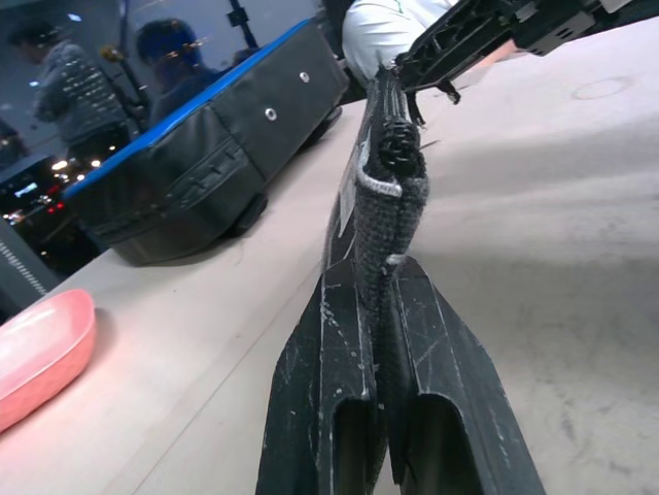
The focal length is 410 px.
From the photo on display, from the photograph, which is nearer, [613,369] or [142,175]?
[613,369]

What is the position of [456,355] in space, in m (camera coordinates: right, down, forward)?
(0.019, 0.016, 0.062)

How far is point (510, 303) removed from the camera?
19.6 cm

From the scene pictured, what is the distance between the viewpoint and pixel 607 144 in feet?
0.89

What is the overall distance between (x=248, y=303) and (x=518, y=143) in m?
0.25

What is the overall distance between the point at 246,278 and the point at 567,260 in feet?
0.76

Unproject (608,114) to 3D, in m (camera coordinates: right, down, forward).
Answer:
(0.209, -0.102, 0.306)

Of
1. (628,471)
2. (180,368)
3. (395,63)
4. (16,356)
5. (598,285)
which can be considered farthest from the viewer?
(16,356)

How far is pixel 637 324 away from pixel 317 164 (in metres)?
0.40

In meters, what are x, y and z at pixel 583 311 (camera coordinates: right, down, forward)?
(0.109, 0.027, 0.175)

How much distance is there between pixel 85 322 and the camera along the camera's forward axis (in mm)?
345

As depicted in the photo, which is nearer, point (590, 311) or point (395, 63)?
point (590, 311)

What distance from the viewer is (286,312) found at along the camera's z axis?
0.890 ft

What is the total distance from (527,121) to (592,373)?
0.881 ft

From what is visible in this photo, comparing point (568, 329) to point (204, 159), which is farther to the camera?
point (204, 159)

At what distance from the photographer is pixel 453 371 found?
0.06m

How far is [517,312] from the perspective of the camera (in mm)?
190

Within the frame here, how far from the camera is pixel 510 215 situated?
0.832 feet

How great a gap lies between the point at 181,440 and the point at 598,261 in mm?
228

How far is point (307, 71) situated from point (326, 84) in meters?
0.03

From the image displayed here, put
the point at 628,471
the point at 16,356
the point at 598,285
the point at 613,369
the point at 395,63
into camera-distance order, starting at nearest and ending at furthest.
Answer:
1. the point at 628,471
2. the point at 613,369
3. the point at 598,285
4. the point at 395,63
5. the point at 16,356

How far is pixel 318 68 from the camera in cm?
50.5

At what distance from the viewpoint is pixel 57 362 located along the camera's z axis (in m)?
0.28
